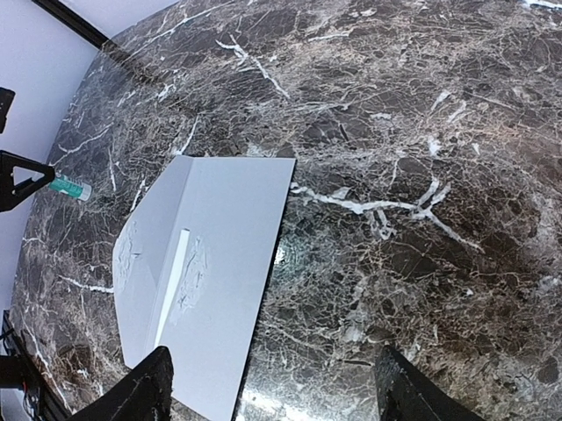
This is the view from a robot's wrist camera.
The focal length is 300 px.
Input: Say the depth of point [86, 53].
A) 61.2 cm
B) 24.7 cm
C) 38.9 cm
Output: A
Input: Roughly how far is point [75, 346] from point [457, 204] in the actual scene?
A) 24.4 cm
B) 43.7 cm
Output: B
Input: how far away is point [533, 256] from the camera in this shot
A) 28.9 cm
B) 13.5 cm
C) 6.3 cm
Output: B
